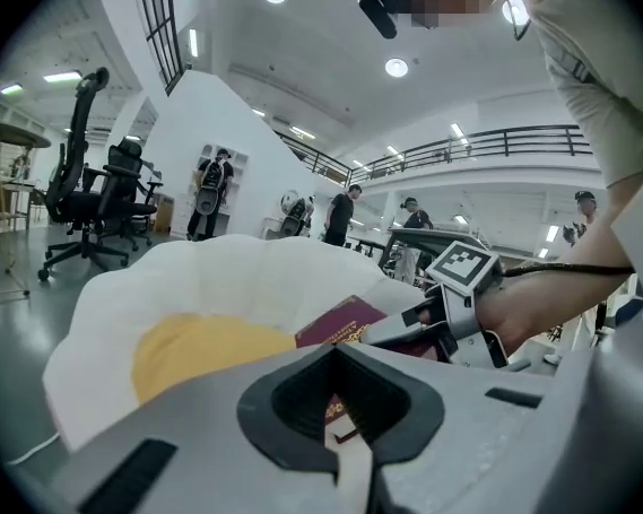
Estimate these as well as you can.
> i need the depth for the spot at pixel (277,228)
[a] 241 centimeters [b] 724 centimeters [c] 348 centimeters [d] 502 centimeters
[c]
> i need the depth for the spot at pixel (453,220)
[a] 928 centimeters [b] 438 centimeters [c] 1350 centimeters [d] 638 centimeters
[b]
> i need the depth for the spot at pixel (445,148)
[a] 312 centimeters [b] 560 centimeters [c] 97 centimeters [d] 174 centimeters
[a]
> i need the depth for the spot at pixel (472,173)
[a] 240 centimeters [b] 446 centimeters
[a]
> i need the depth for the spot at pixel (302,111)
[a] 2825 centimeters [b] 589 centimeters [c] 993 centimeters [d] 1675 centimeters
[b]
